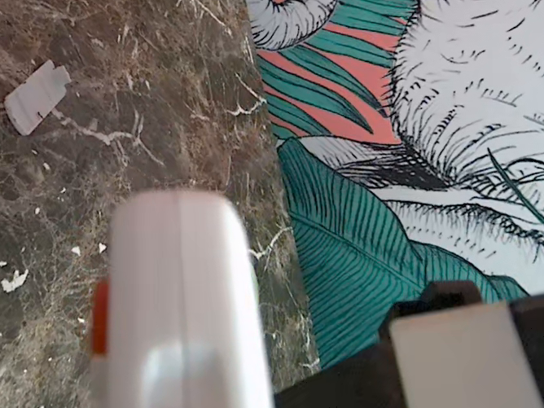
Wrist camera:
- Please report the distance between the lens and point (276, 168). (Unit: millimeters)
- approx. 798 millimeters
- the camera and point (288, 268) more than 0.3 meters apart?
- yes
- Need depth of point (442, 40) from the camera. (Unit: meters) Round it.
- approx. 0.81 meters
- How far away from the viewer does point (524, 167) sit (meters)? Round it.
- approx. 0.79 meters
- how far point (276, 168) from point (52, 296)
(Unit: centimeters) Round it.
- approx. 51 centimeters
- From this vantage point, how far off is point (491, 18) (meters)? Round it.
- approx. 0.80 meters
